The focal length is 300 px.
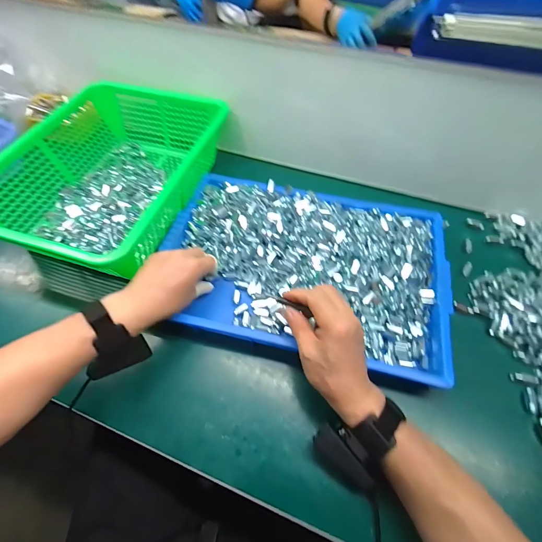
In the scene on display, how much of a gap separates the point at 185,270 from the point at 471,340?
436 millimetres

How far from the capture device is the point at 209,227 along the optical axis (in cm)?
50.6

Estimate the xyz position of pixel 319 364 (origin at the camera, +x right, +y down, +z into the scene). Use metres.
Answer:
(0.052, 0.100, 0.327)

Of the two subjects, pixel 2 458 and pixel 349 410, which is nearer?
pixel 349 410

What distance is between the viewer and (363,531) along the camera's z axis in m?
0.32

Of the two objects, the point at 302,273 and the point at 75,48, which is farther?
the point at 75,48

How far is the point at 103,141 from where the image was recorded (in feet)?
2.11

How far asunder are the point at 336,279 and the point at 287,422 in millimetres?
208

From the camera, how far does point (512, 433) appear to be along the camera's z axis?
1.316ft

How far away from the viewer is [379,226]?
0.49 meters

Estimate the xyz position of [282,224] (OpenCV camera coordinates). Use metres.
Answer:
(0.019, -0.077, 0.505)

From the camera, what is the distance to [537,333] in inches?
17.05

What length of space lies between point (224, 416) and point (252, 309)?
147mm

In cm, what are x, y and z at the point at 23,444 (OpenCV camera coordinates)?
(-77.9, 54.6, 95.7)

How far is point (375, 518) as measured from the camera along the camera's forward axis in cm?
32.7

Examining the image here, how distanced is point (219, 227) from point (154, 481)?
400mm

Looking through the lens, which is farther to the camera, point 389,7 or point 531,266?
point 389,7

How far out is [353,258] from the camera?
465mm

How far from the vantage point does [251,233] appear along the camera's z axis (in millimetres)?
502

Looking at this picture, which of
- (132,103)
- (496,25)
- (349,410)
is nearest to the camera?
(349,410)

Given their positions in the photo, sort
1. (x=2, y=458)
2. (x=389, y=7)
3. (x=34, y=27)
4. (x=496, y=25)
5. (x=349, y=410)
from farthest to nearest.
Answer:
(x=2, y=458) → (x=389, y=7) → (x=34, y=27) → (x=496, y=25) → (x=349, y=410)

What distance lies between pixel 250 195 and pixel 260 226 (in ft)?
0.20

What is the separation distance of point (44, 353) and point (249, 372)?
0.23 m
